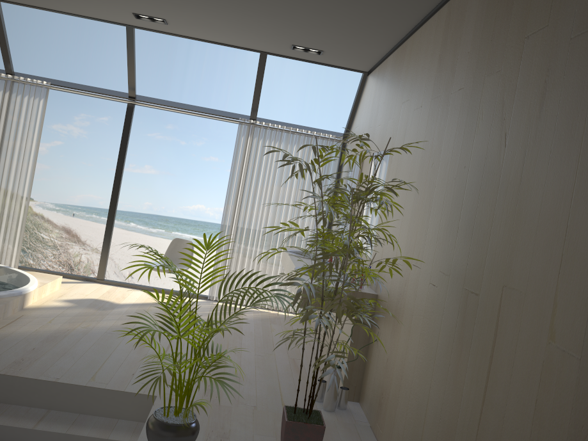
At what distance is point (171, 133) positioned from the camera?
16.4 metres

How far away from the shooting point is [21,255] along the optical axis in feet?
50.0

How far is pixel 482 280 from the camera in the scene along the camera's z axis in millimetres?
2369

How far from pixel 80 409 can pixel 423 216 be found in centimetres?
237

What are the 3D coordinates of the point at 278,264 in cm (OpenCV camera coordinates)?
(-18, 49, 646)

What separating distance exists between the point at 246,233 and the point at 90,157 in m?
10.8

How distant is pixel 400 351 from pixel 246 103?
14043 mm

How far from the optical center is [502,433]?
6.61 ft

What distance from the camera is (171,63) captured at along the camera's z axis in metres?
16.2

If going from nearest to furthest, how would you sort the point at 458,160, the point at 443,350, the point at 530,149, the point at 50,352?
the point at 530,149, the point at 443,350, the point at 458,160, the point at 50,352

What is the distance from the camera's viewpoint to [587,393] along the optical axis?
5.21 ft

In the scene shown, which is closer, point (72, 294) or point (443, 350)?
point (443, 350)

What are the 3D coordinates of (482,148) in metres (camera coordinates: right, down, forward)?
(0.87, -0.33, 2.58)

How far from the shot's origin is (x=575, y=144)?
6.00 ft

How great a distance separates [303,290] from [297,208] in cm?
258

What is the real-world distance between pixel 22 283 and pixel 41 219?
10.8 metres

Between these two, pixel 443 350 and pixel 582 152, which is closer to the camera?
pixel 582 152

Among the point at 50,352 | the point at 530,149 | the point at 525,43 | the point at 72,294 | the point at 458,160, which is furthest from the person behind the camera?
the point at 72,294

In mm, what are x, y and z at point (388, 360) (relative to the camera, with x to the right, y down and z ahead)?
(580, 855, 3505)

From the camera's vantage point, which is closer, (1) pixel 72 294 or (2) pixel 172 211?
(1) pixel 72 294

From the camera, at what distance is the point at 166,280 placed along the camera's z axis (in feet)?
54.7

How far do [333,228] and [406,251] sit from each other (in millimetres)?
2995

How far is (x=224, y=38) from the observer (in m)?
5.50
